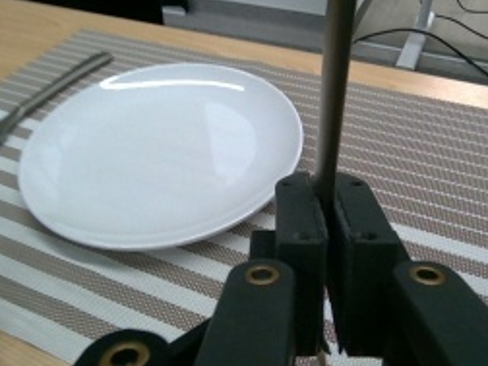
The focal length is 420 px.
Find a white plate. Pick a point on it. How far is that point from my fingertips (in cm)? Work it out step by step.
Where the fingertips would meet: pixel (315, 208), depth ≈ 11.2 cm
White plate: pixel (157, 157), depth ≈ 31.3 cm
Forward = object depth - fingertip depth = 31.3 - 11.2 = 20.1 cm
Right of the fingertips ≈ -10.1 cm
Down from the fingertips ≈ -2.6 cm
Straight-line distance = sqrt(forward^2 + right^2 + down^2) = sqrt(20.1^2 + (-10.1)^2 + (-2.6)^2) = 22.6 cm
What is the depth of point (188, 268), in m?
0.25
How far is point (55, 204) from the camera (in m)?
0.27
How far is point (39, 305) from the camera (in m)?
0.23
